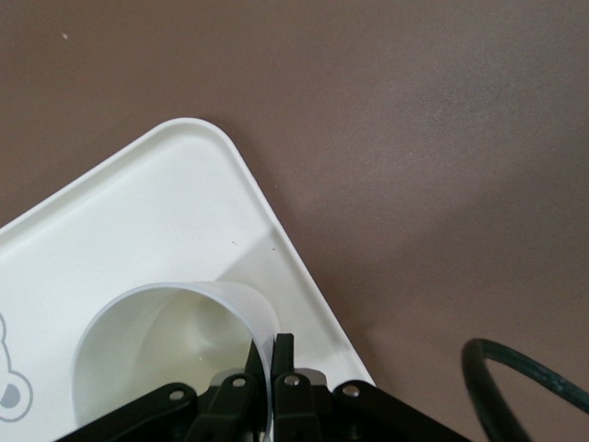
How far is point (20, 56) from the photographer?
0.731 feet

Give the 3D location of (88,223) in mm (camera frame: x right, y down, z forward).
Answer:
(-127, 0, 216)

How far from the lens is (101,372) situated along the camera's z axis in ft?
0.52

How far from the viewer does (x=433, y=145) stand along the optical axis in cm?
20.1

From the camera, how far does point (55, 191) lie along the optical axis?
0.726 ft

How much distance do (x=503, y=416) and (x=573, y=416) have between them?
37mm

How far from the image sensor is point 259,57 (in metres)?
0.21

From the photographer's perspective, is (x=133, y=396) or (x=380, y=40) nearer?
(x=133, y=396)

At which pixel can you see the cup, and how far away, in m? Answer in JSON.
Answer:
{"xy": [155, 354], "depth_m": 0.187}

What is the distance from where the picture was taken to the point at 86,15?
0.22m

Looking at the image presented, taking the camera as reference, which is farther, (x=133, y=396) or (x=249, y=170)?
(x=249, y=170)

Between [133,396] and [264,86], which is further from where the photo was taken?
[264,86]

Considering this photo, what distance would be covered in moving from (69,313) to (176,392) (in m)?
0.15

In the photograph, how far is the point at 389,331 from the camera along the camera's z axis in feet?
0.67

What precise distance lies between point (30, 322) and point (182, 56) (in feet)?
0.62

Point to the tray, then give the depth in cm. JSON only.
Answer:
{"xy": [138, 212], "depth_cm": 21.3}

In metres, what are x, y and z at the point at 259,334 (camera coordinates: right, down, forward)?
(-0.014, 0.044, 0.138)

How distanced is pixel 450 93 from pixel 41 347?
0.29m

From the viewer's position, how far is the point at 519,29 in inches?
7.73
